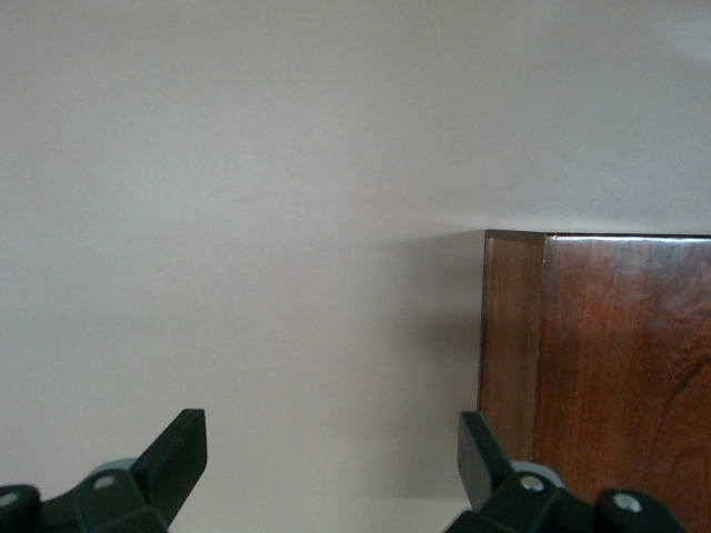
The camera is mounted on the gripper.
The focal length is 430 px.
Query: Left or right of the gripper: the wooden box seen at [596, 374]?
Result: Right.
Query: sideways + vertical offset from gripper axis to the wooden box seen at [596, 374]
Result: Right: 0.234 m; down: 0.057 m.
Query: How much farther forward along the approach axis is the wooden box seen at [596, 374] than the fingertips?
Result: Approximately 0.237 m.
